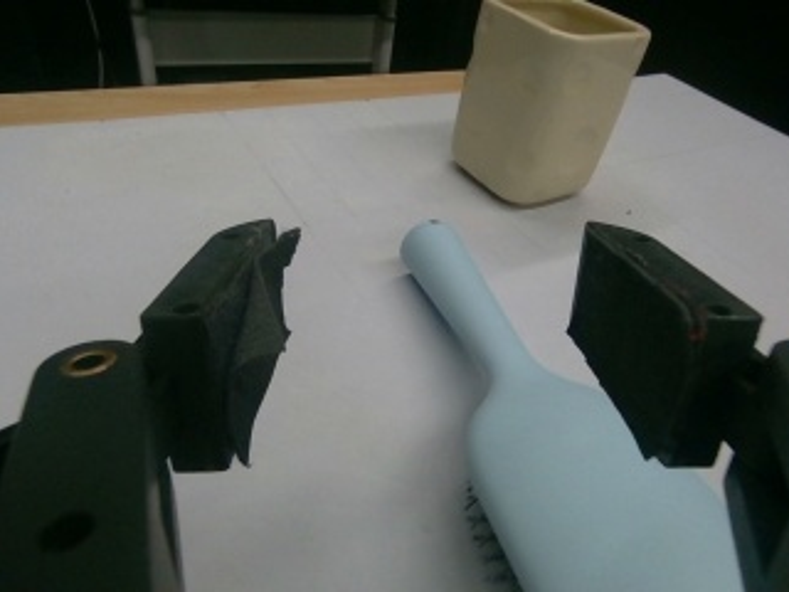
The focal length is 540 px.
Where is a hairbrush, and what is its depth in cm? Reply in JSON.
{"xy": [568, 455], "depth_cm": 16.4}
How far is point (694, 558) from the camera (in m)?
0.142
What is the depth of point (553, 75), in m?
0.288
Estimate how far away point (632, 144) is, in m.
0.461
